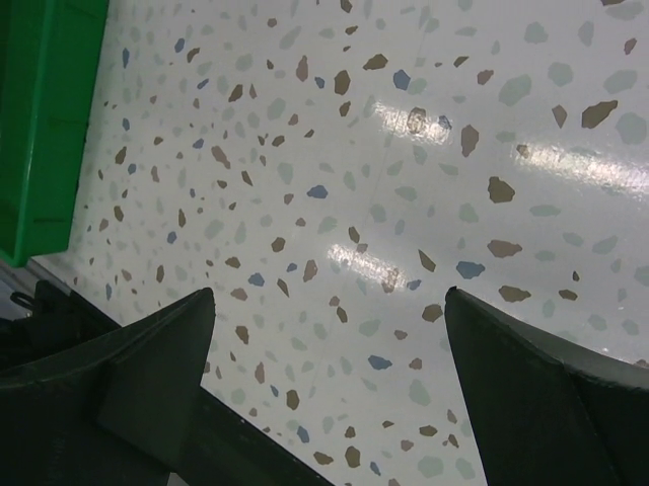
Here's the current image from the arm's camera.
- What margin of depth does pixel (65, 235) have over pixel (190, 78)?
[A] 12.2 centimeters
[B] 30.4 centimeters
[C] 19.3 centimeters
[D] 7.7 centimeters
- A
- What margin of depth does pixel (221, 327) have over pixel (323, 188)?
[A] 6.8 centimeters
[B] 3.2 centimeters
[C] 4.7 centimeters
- A
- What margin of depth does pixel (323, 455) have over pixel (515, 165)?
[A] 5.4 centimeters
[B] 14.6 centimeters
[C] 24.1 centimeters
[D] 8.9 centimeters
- D
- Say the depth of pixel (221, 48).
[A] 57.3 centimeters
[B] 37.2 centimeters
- B
